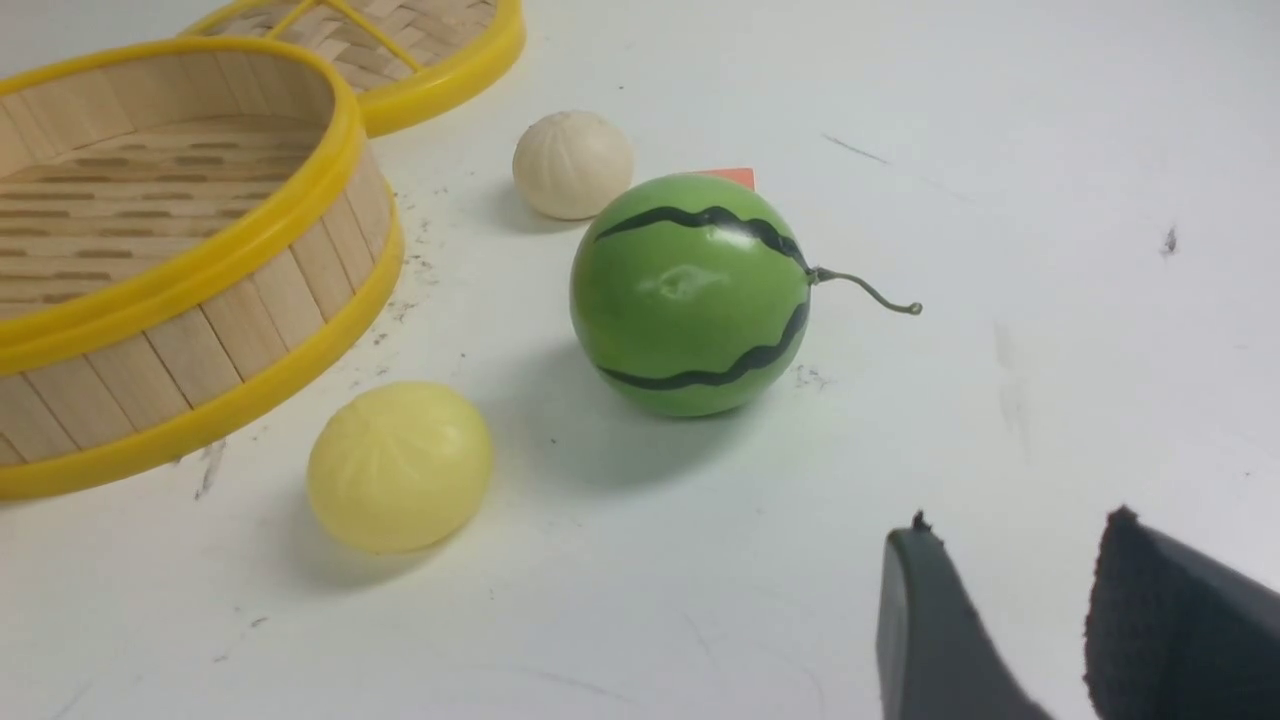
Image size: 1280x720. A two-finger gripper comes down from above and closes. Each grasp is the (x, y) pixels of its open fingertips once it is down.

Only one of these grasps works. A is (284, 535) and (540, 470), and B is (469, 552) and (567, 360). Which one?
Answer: A

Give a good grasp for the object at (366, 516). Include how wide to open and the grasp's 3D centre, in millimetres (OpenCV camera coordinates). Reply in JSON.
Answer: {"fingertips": [[291, 548], [526, 439]], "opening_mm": 77, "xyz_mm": [-76, 36, 283]}

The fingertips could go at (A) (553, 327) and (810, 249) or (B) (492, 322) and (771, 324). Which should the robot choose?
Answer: A

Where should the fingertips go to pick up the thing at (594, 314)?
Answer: [[550, 327], [823, 259]]

